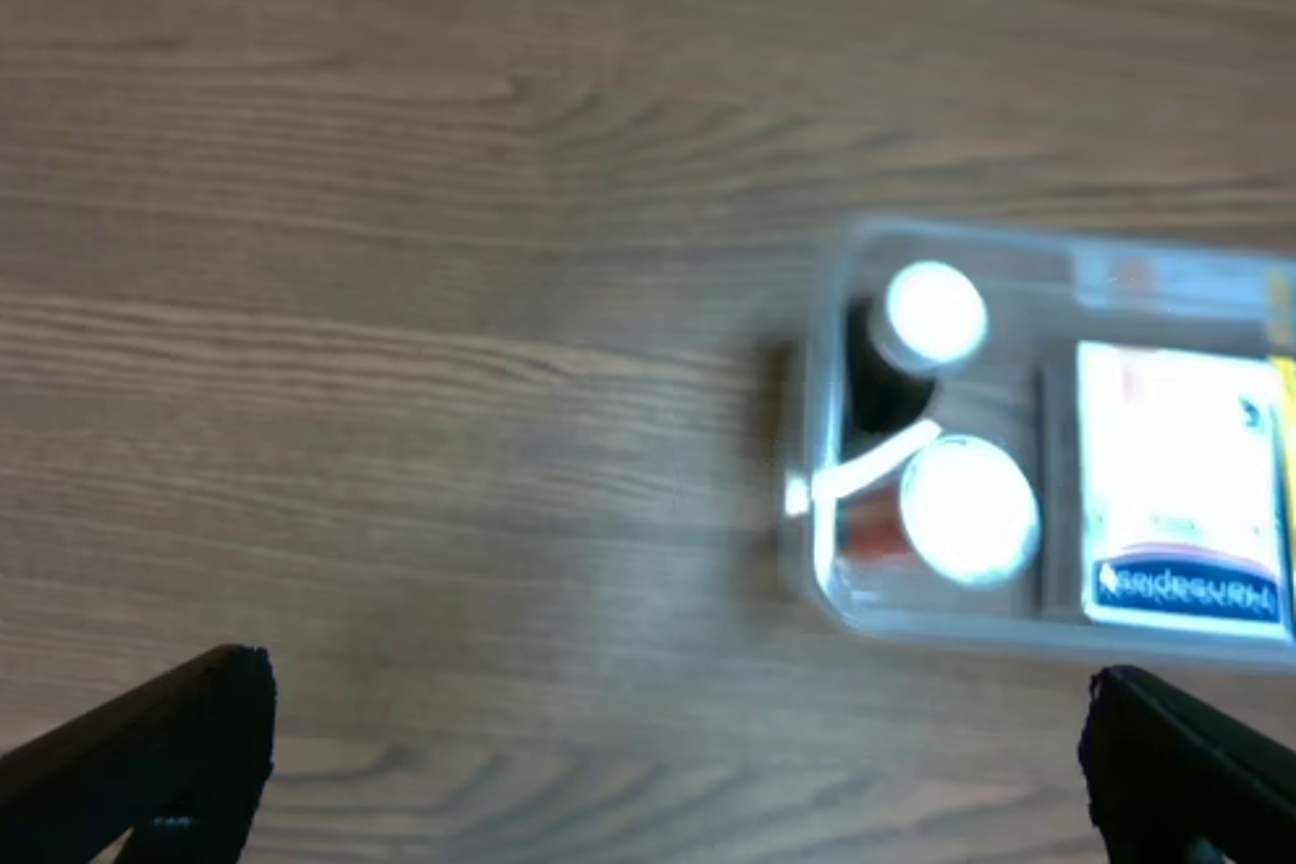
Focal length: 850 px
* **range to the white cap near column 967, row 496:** 21 cm.
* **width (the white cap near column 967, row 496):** 3 cm.
